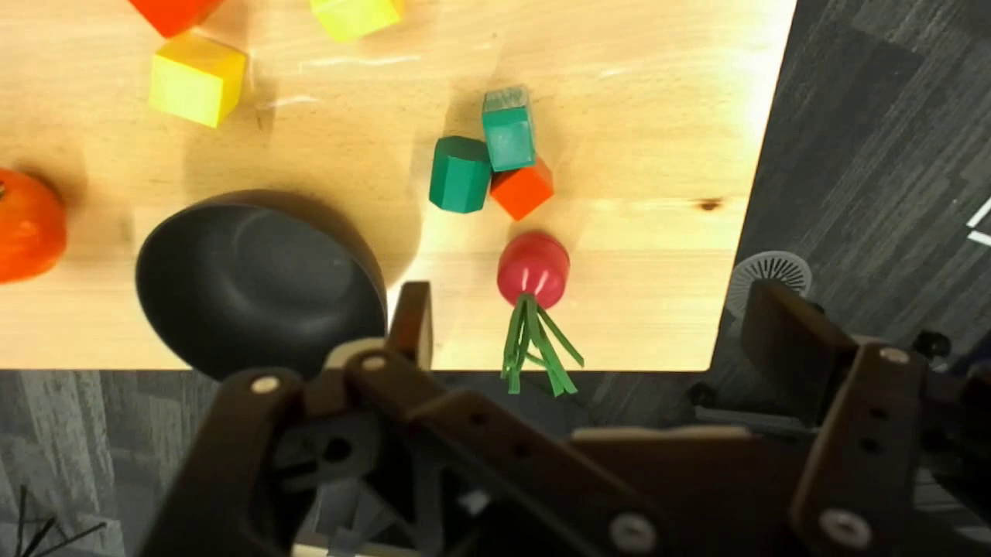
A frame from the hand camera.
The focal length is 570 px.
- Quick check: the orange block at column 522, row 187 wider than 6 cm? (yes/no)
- No
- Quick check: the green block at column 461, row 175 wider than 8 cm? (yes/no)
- No
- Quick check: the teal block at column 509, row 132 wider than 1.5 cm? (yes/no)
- Yes
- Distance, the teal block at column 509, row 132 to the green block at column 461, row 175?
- ~4.7 cm
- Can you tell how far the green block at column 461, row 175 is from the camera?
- ~37.9 cm
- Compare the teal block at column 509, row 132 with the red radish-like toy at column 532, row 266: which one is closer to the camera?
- The teal block
